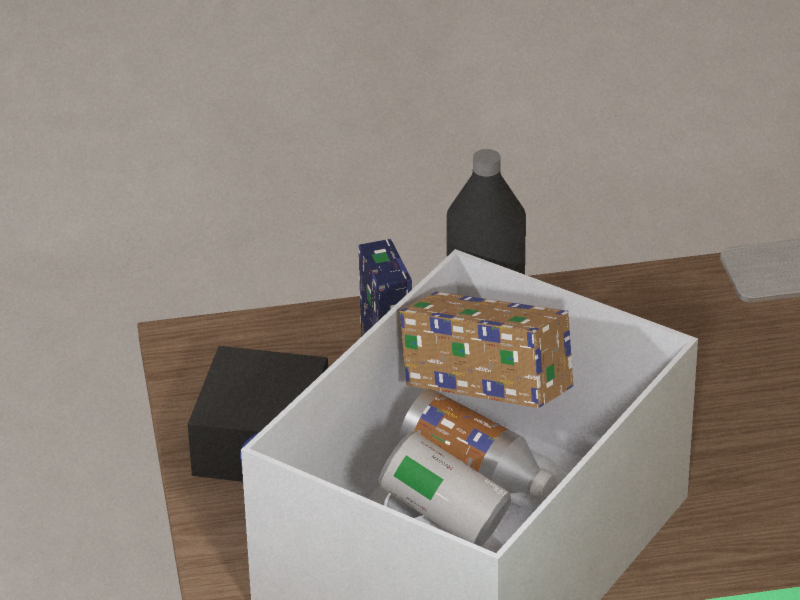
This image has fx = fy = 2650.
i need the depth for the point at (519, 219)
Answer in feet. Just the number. 9.6
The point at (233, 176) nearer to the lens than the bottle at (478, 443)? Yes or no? no
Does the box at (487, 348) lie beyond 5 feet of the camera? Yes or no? yes
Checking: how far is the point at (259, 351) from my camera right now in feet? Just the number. 9.8
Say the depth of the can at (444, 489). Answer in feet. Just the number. 8.6
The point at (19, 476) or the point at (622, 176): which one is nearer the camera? point at (19, 476)
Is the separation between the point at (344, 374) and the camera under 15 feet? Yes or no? yes
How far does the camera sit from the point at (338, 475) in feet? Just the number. 9.3
